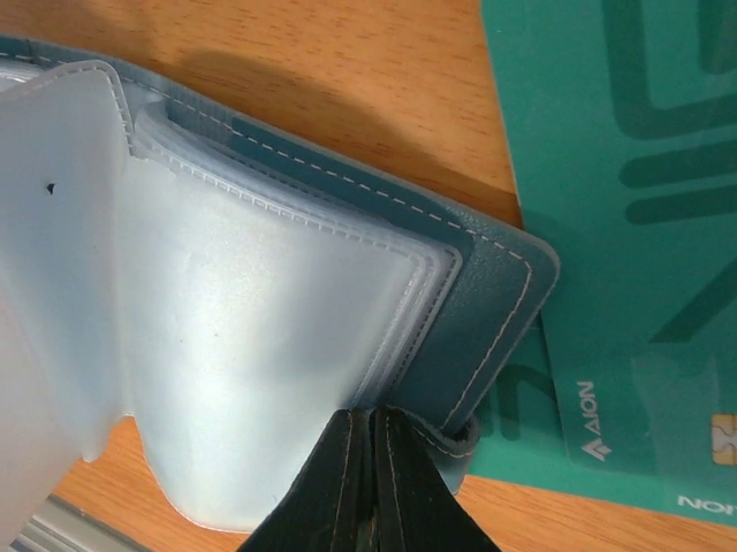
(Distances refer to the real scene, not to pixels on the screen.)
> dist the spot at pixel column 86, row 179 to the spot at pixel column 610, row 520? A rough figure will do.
12 cm
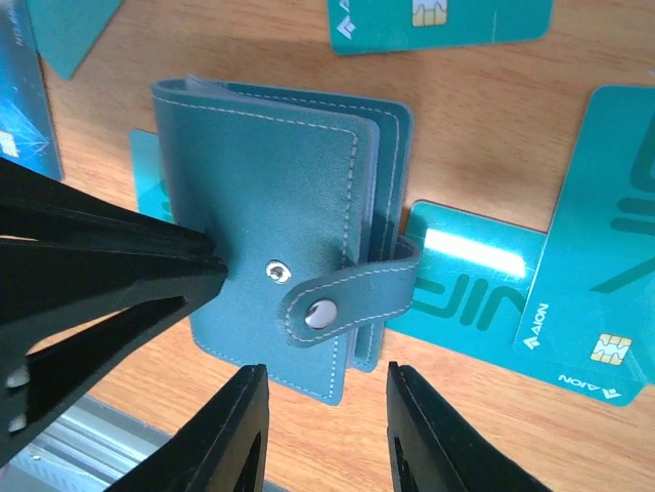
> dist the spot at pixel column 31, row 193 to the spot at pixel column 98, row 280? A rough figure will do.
3 cm
